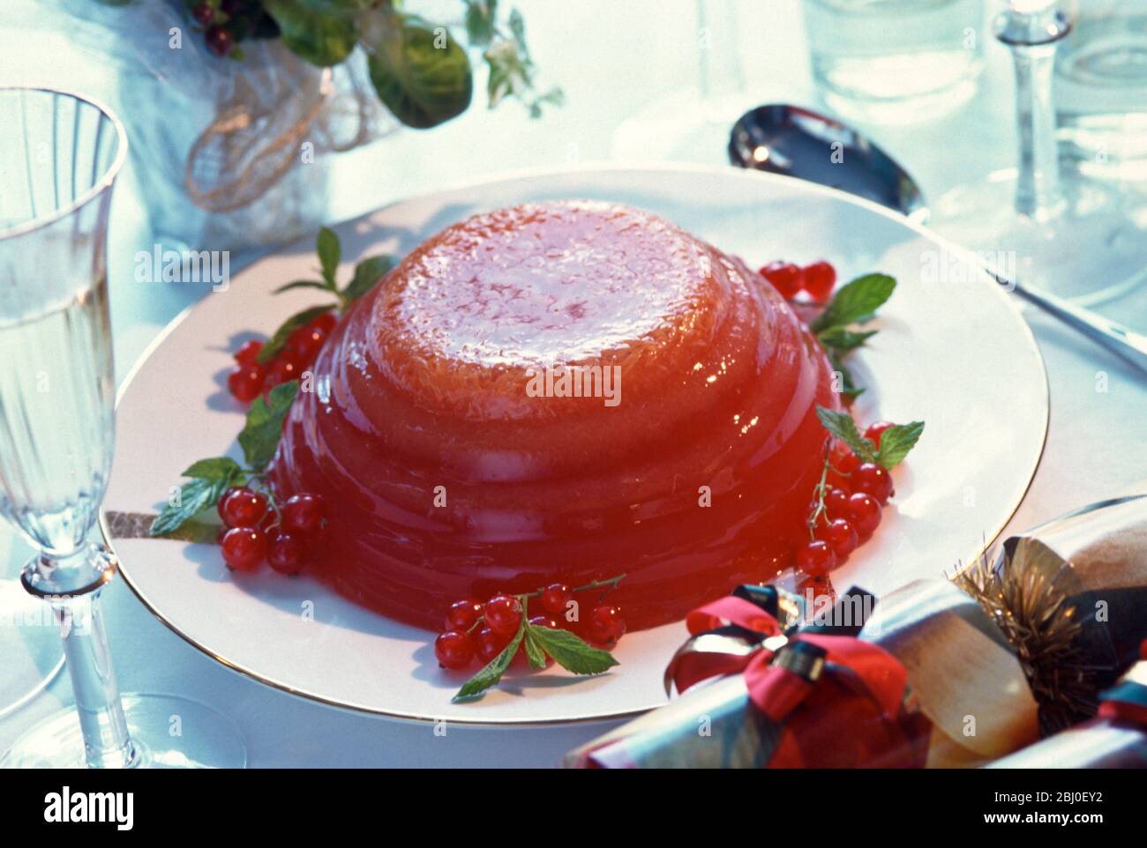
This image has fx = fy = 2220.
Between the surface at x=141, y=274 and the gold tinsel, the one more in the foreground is the gold tinsel.
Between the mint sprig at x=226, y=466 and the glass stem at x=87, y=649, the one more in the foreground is the glass stem.
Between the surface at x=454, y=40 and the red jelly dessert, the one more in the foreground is the red jelly dessert.
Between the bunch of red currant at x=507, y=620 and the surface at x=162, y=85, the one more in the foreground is the bunch of red currant at x=507, y=620.
